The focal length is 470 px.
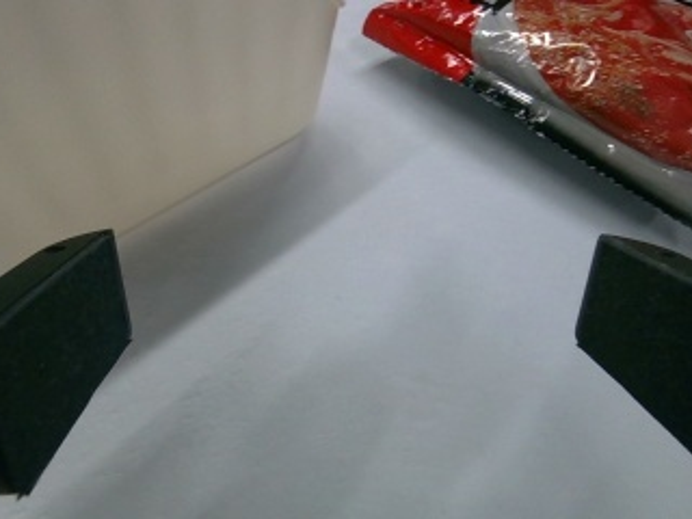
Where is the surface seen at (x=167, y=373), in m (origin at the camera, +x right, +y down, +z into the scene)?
(-0.049, 0.031, 0.127)

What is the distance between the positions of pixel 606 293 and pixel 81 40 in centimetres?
11.2

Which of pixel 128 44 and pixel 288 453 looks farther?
pixel 288 453

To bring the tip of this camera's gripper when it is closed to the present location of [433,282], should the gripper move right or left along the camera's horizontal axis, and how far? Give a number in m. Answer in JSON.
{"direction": "right", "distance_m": 0.025}

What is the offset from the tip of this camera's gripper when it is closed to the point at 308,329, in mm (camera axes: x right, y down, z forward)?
(-15, 19, 27)

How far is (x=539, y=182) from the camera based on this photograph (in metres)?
0.186

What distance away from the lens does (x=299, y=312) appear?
14.2cm

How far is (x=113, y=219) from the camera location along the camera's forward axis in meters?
0.135

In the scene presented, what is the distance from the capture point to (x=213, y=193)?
0.534 feet

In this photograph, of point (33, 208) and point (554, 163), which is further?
point (554, 163)

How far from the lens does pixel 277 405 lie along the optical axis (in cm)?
12.6

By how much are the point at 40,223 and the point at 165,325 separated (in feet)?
0.140

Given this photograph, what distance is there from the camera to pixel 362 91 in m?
0.203

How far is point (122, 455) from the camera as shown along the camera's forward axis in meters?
0.114

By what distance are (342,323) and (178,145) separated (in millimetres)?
70

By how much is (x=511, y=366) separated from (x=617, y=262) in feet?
0.207

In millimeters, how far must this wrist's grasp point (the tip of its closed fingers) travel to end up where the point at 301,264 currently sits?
43

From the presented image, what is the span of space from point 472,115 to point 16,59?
16.8 centimetres

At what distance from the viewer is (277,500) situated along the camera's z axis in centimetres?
11.3

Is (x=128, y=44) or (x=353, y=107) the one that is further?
(x=353, y=107)

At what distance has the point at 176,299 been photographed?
139mm

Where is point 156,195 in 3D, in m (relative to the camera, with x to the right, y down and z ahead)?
(-0.058, -0.020, 0.141)

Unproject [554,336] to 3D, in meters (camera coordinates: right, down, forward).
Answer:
(0.064, 0.024, 0.149)

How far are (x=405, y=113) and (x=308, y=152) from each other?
4.9cm

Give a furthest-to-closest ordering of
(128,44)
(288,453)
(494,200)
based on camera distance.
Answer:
(494,200) > (288,453) > (128,44)

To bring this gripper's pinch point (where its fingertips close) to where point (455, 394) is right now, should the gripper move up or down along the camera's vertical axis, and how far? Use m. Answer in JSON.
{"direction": "down", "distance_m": 0.036}

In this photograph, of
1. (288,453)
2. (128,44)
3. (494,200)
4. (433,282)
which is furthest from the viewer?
(494,200)
